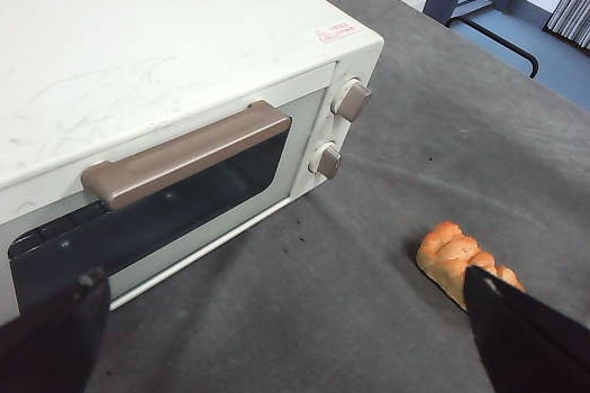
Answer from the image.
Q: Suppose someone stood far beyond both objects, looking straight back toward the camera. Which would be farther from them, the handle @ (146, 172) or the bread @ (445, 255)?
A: the handle
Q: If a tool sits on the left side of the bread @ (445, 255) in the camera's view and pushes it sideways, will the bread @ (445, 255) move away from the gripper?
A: yes
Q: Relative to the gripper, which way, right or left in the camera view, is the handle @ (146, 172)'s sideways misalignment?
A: left
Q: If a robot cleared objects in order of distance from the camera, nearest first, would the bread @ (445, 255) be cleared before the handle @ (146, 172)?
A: no
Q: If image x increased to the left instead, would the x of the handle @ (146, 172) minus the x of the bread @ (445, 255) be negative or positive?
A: positive
